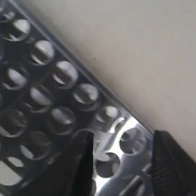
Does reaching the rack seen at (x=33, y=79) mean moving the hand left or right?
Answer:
left
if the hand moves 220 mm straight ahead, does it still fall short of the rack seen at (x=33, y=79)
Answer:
No
